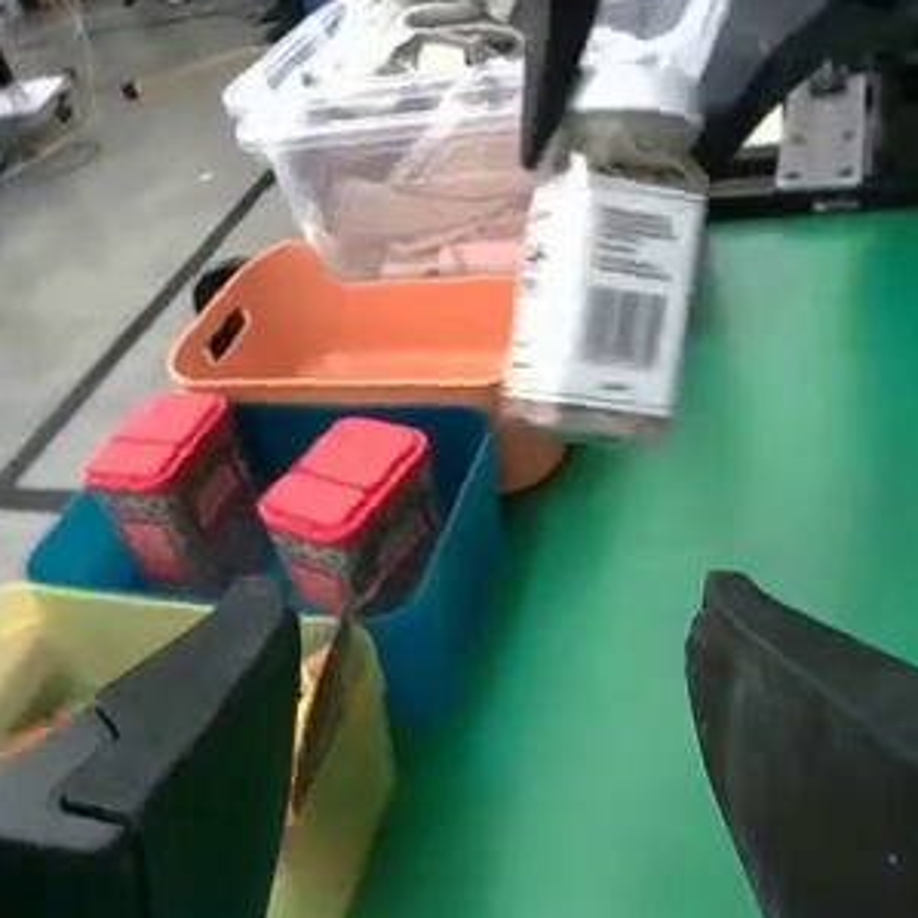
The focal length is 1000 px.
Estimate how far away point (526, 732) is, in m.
0.38
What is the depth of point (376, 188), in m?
0.54
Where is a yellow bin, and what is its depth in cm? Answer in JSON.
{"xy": [44, 643], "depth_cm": 42.1}
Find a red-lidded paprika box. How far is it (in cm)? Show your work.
Position in the image: (351, 505)
Edges: (268, 528), (435, 503)
Apparent span = √((435 − 268)² + (528 − 503)²) = 169 px
True span ≈ 6.9 cm
Distance = focal length × true span / apparent span = 1000 × 6.9 / 169 = 40.8 cm
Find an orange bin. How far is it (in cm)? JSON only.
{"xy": [317, 339], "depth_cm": 60.4}
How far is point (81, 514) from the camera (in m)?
0.45
